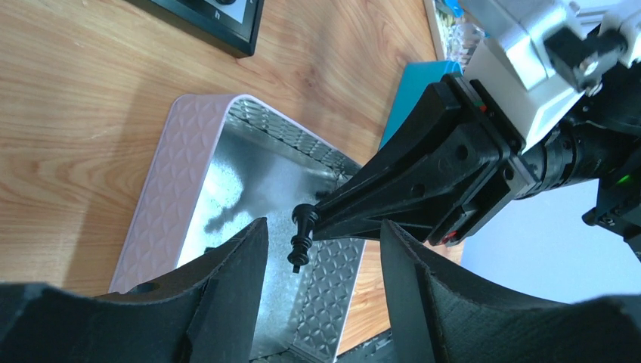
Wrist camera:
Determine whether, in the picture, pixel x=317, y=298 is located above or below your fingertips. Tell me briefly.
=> Pixel x=317, y=298 appears below the fingertips in the picture.
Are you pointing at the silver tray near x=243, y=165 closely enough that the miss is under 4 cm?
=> nope
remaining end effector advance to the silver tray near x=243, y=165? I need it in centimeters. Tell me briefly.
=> Close to 7.1 cm.
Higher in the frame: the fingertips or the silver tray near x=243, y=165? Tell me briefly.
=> The silver tray near x=243, y=165 is higher in the frame.
